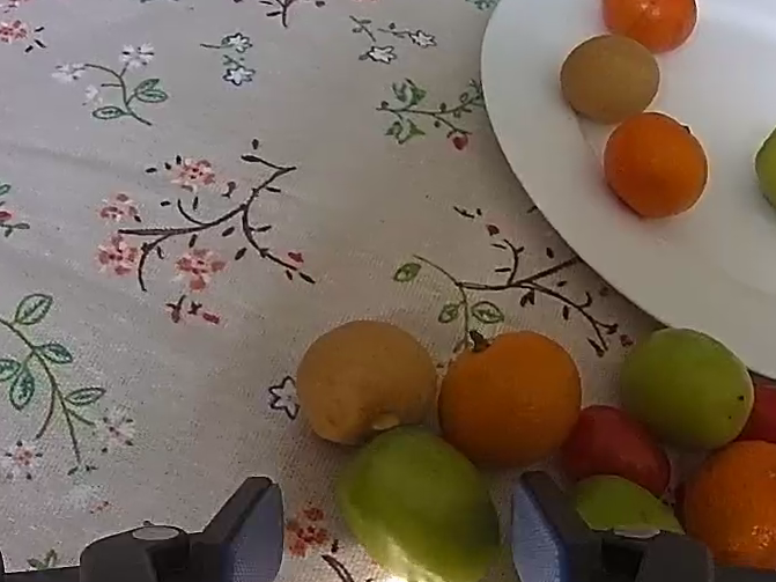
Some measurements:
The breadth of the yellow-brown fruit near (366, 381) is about 3.0 cm.
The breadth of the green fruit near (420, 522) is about 3.6 cm.
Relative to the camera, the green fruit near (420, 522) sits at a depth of 16.3 cm.
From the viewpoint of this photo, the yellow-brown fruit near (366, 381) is 17.8 cm away.
